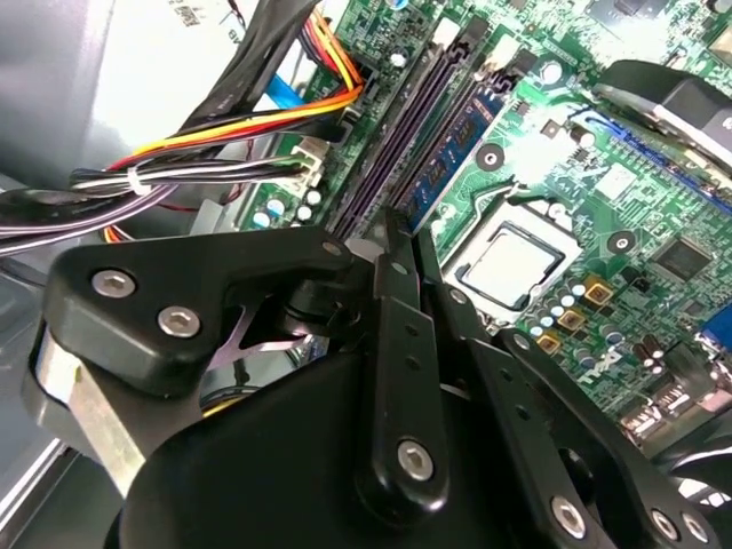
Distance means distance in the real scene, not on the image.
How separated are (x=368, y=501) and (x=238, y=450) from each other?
0.019 meters

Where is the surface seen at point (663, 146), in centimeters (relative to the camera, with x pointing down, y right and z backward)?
(-3.7, 8.9, -13.3)

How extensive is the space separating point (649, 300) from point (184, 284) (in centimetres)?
22.3

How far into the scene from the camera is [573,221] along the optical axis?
0.204 metres

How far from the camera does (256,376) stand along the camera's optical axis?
11.13 inches

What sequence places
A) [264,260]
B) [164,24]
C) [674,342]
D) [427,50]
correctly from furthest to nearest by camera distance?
[674,342]
[164,24]
[427,50]
[264,260]

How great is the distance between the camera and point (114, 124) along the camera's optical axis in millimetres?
216

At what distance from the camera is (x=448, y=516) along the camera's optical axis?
0.067 metres

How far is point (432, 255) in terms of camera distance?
0.150 meters

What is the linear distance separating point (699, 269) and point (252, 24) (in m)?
0.216

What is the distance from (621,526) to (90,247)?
10.7cm

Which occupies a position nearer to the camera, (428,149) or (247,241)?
(247,241)

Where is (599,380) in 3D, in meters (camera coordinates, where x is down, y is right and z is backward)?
(0.061, 0.131, -0.250)

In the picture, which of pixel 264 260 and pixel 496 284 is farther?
pixel 496 284

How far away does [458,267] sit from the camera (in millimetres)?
214

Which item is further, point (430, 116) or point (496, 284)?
point (496, 284)

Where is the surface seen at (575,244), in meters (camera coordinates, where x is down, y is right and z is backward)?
(-0.012, 0.096, -0.204)

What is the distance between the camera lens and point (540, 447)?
7.8cm

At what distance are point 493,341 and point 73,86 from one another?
0.715 ft

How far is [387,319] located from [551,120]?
0.132 metres

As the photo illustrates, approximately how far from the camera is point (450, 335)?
113 millimetres

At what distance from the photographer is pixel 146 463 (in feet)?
0.191

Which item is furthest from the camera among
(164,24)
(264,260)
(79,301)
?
(164,24)
